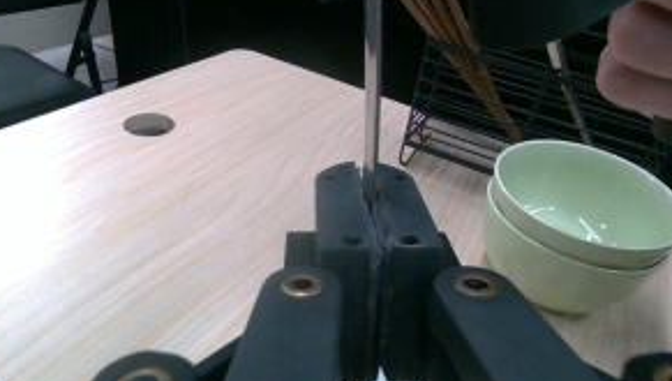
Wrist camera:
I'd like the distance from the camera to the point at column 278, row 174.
about 454 millimetres
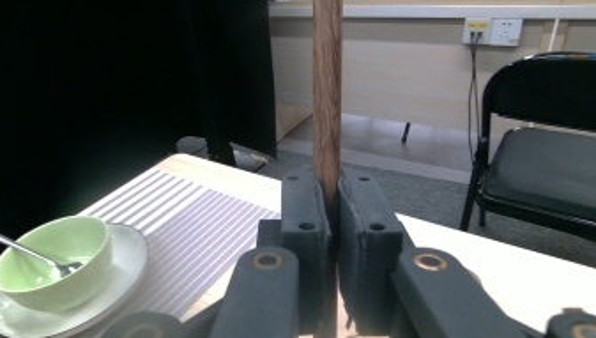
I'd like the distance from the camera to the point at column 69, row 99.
about 1366 millimetres
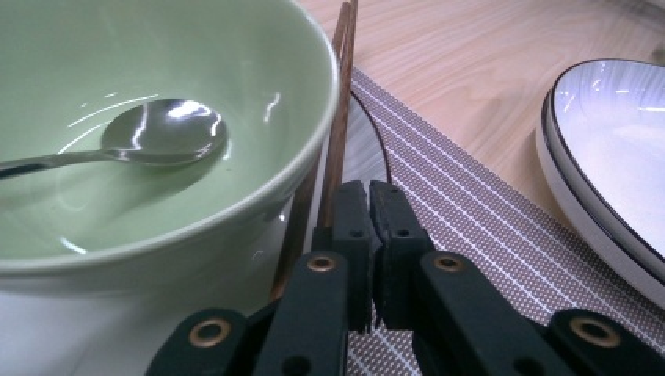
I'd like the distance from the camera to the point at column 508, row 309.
about 56 millimetres
